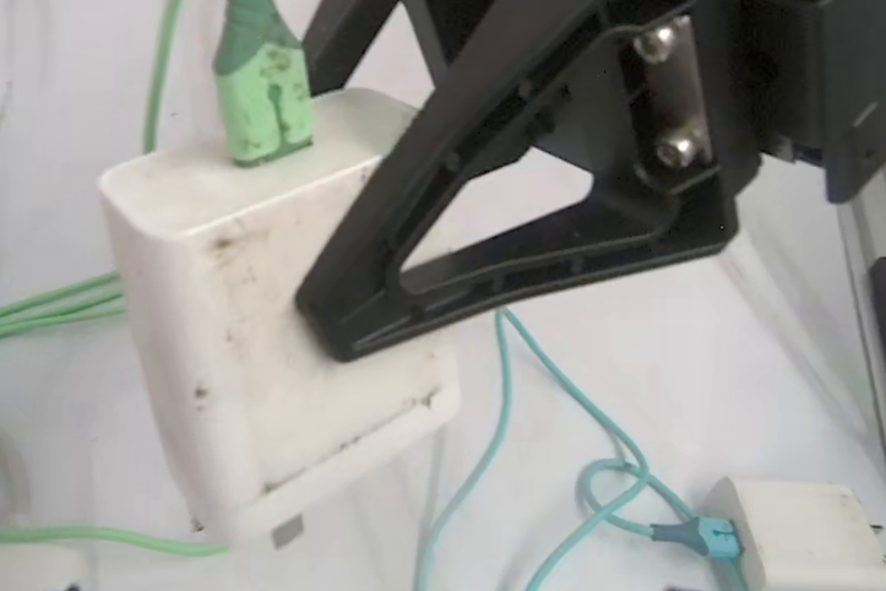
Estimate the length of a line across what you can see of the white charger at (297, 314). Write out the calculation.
True span ≈ 5.2 cm
Edge pixels: (256, 167), (345, 487)
Span in pixels = √((345 - 256)² + (487 - 167)²) = 332 px
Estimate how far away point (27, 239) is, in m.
0.41
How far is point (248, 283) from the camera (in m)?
0.12
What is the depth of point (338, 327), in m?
0.12
